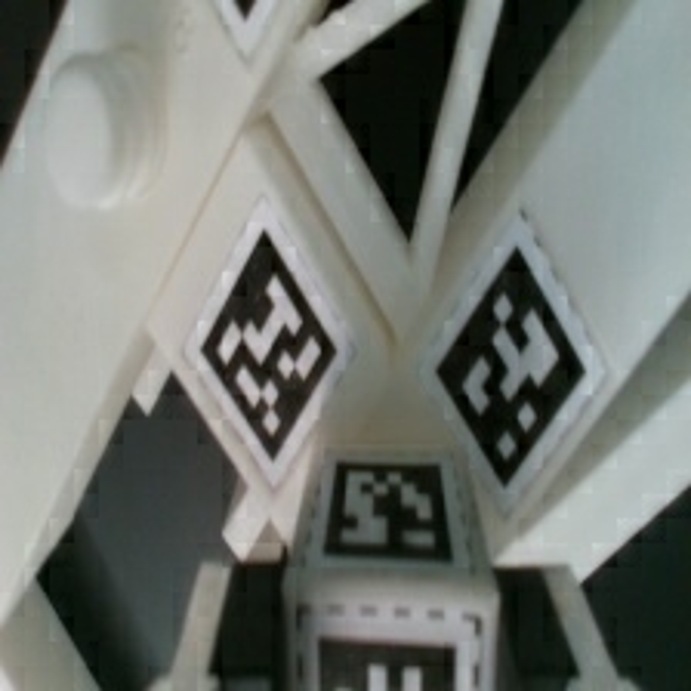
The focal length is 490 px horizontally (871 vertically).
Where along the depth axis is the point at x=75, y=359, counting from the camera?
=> 0.105 m
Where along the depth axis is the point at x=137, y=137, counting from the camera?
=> 0.086 m
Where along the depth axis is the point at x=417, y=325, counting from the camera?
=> 0.102 m
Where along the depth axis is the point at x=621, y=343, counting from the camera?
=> 0.094 m
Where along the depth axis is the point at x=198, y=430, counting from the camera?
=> 0.214 m
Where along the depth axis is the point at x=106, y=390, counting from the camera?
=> 0.106 m
